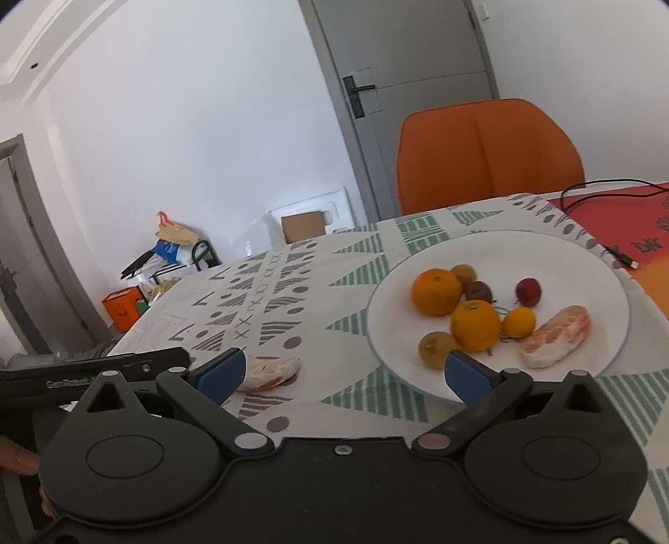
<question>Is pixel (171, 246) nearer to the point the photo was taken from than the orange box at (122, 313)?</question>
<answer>yes</answer>
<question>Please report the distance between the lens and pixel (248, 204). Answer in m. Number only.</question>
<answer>1.748</answer>
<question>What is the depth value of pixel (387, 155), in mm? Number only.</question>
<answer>1549</answer>
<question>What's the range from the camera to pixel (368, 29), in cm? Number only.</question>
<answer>121.8</answer>
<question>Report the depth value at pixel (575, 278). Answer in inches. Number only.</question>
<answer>8.3</answer>
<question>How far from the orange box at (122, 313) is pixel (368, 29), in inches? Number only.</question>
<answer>102.7</answer>
